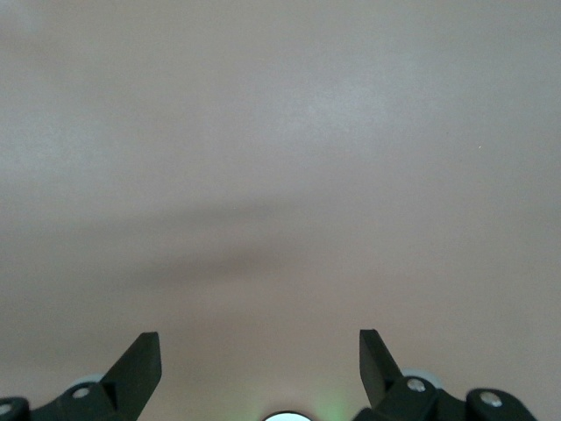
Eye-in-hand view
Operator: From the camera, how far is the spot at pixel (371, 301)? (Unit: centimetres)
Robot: 67.2 cm
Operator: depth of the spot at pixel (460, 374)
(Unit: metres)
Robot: 0.699 m
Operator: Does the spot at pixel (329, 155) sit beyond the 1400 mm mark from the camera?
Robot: no
